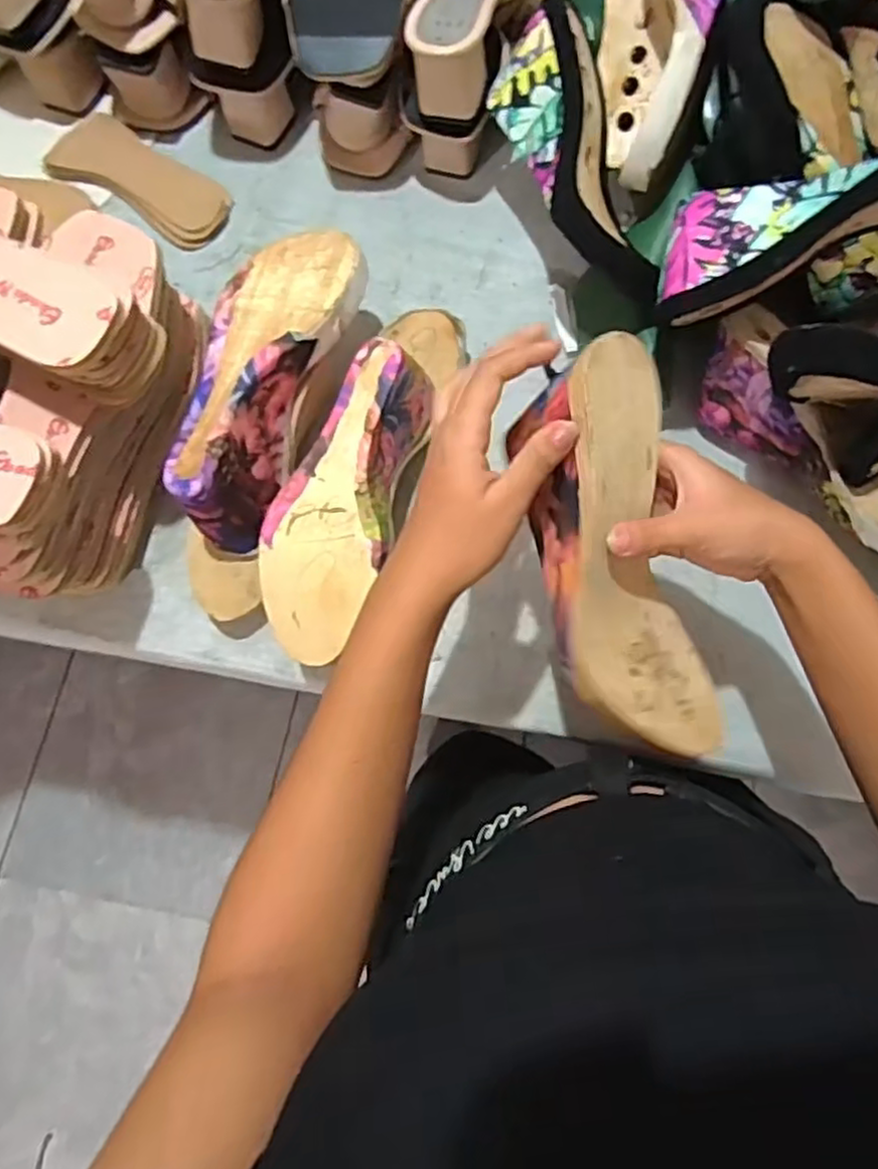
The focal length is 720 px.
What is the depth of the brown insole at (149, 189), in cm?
62.8
